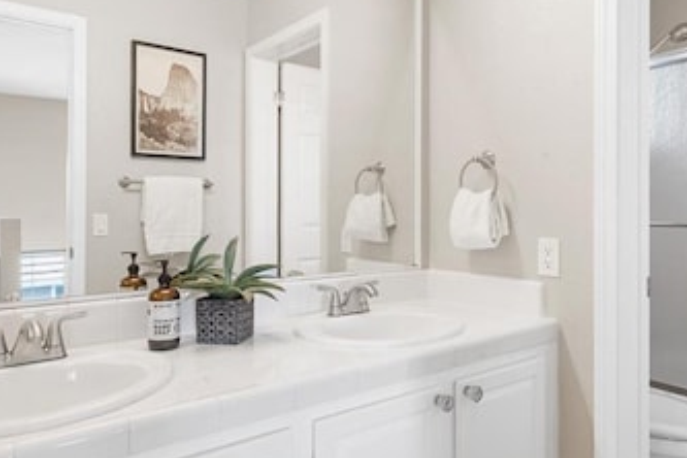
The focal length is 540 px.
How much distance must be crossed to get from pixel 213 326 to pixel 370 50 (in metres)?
1.13

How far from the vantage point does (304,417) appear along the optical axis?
41.2 inches

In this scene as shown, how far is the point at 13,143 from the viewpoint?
1.23 metres

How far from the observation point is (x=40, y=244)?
1.28 metres

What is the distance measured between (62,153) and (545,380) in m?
1.41

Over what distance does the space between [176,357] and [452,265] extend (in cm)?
106

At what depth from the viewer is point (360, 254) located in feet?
6.19

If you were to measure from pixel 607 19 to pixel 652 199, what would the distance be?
5.49 ft

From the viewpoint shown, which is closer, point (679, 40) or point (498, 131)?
point (498, 131)

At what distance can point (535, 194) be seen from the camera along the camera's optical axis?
1.64m

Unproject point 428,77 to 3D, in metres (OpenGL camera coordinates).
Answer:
(0.31, 0.56, -2.00)

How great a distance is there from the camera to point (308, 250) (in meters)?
1.75

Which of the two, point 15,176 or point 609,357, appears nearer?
point 15,176

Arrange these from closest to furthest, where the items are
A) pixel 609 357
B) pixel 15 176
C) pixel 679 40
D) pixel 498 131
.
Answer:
pixel 15 176 → pixel 609 357 → pixel 498 131 → pixel 679 40

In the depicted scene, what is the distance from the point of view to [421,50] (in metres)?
1.99

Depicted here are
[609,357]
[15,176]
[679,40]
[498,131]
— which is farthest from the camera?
[679,40]

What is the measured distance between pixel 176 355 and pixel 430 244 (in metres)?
1.08

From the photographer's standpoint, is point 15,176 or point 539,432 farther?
point 539,432

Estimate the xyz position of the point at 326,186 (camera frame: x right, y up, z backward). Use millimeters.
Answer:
(-57, 144, -1816)

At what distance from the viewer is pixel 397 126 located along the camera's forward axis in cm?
197

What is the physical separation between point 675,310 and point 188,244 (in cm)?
245

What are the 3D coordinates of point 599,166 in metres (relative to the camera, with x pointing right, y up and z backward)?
(0.69, 0.17, -1.46)

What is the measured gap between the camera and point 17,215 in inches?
49.0
